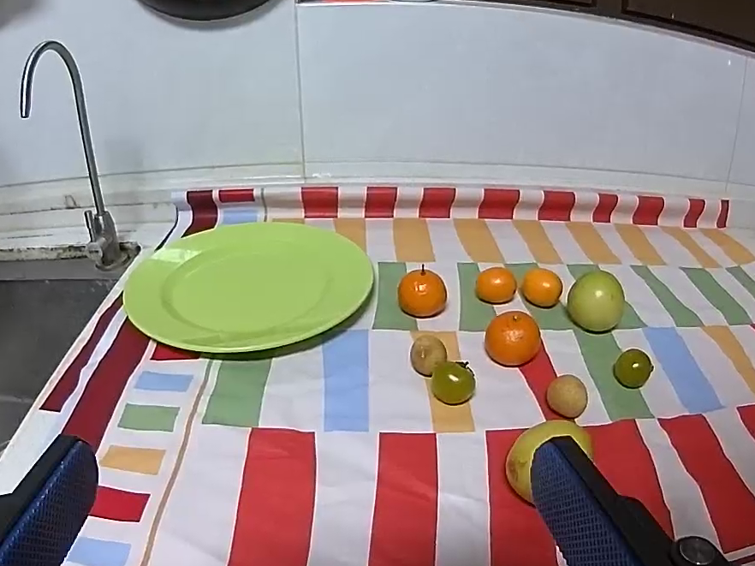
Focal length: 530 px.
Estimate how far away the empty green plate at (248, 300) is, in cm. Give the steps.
Real size: about 22.0 cm
Edge pixels: (122, 295), (374, 280)
Apparent size = sqrt((374 - 122)^2 + (295 - 280)^2) = 252 px
Distance = focal length * real size / apparent size = 530 * 22.0 / 252 = 46.3 cm
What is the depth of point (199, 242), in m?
0.53
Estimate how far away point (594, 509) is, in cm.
7.8
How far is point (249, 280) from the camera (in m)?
0.48
